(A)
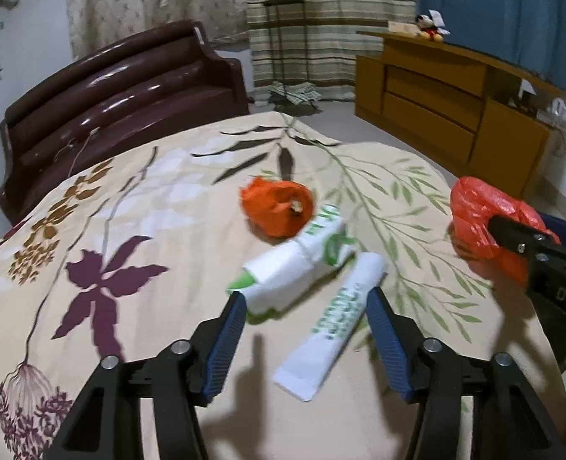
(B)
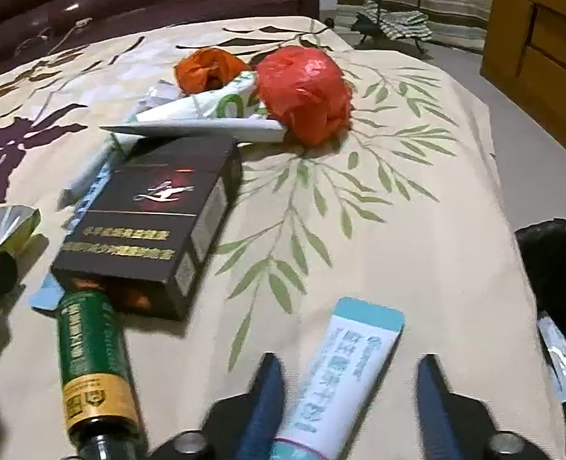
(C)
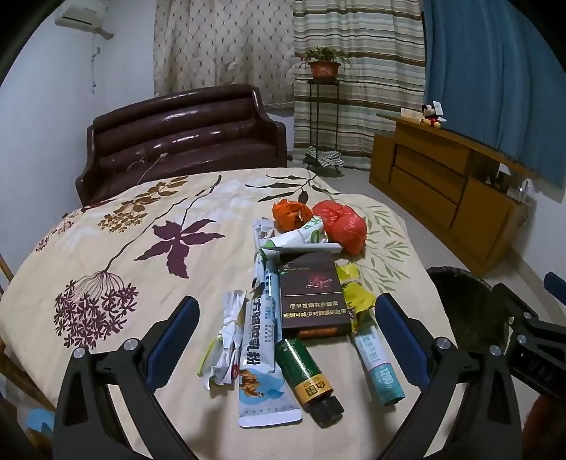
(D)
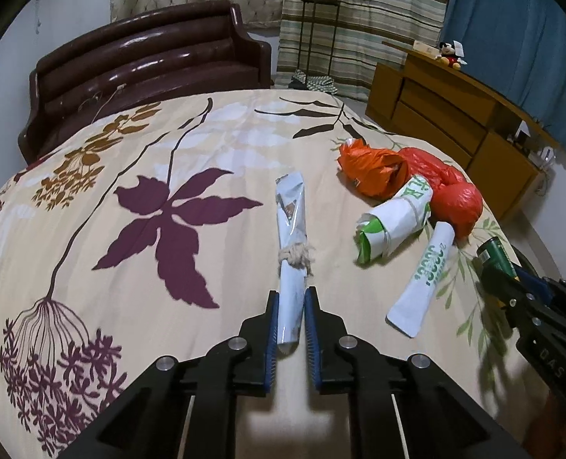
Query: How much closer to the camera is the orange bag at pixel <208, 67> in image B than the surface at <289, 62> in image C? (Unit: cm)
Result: 158.8 cm
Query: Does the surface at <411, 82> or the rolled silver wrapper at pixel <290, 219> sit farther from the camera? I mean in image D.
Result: the surface at <411, 82>
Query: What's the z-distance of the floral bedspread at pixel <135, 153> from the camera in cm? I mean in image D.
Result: 21.4 cm
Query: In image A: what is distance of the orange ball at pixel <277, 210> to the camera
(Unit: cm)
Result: 17.0 cm
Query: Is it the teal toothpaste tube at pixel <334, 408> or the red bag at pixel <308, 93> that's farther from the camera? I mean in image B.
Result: the red bag
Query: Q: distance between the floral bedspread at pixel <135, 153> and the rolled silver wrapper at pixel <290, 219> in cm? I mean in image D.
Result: 19.9 cm
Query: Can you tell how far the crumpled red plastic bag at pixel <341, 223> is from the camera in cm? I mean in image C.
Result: 24.5 cm
